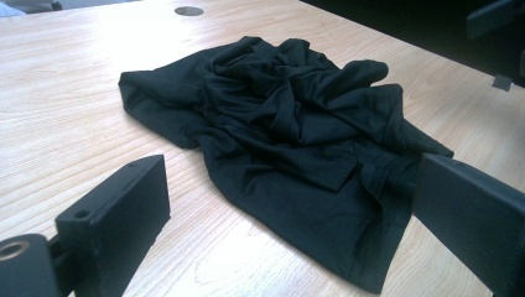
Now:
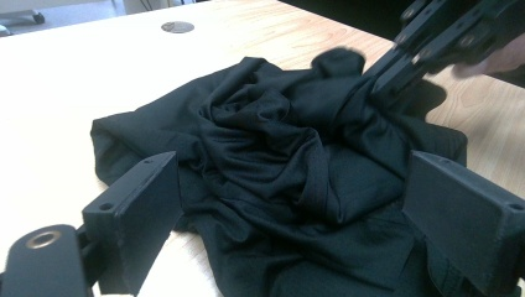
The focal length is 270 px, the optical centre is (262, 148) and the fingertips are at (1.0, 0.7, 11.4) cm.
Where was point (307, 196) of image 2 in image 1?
[277, 121]
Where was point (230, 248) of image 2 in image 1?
[221, 156]
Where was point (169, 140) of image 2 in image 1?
[179, 88]
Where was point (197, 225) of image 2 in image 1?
[198, 140]
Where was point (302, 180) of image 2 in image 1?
[275, 111]
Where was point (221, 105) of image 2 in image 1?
[222, 65]
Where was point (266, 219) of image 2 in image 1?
[247, 136]
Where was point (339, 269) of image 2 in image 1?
[299, 175]
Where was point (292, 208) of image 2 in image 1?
[268, 135]
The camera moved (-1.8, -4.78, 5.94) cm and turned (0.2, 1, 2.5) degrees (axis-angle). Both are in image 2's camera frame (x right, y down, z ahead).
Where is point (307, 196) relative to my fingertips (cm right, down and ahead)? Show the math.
In image 1: (277, 121)
Lens distortion: small
Without the rotation = (277, 121) rotated by (-0.2, -1, -2.5) degrees = (271, 121)
Parallax in y = 121 − 196 = -75 px
Pixels from centre = 121 − 148 = -27 px
Depth = (focal length × move down − pixels from centre × move ahead) / parallax = (270 × (-4.78) − (-27) × 5.94) / (-75) = (-1290.6 − (-160.38)) / (-75) = -1130.22 / (-75) = 15.1 cm
Right of the camera = (x − centre x) × depth / focal length = (307 − 262) × 15.1 / 270 = 2.5 cm
Down from the camera = (y − centre y) × depth / focal length = (196 − 148) × 15.1 / 270 = 2.7 cm
Offset = (right, down, depth) − fingertips = (2.5, 2.7, 15.1) − (1.0, 0.7, 11.4) = (1.5, 2.0, 3.7) cm
Is that point where the fingertips would close? no
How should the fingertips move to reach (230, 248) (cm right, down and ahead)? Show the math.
In image 1: (221, 156)
Lens distortion: small
Without the rotation = (221, 156) rotated by (-0.2, -1, -2.5) degrees = (217, 159)
Parallax in y = 159 − 248 = -89 px
Pixels from centre = 159 − 148 = 11 px
Depth = (focal length × move down − pixels from centre × move ahead) / parallax = (270 × (-4.78) − 11 × 5.94) / (-89) = (-1290.6 − 65.34) / (-89) = -1355.94 / (-89) = 15.2 cm
Right of the camera = (x − centre x) × depth / focal length = (230 − 262) × 15.2 / 270 = -1.8 cm
Down from the camera = (y − centre y) × depth / focal length = (248 − 148) × 15.2 / 270 = 5.6 cm
Offset = (right, down, depth) − fingertips = (-1.8, 5.6, 15.2) − (1.0, 0.7, 11.4) = (-2.8, 4.9, 3.8) cm
Is that point where the fingertips would close? no
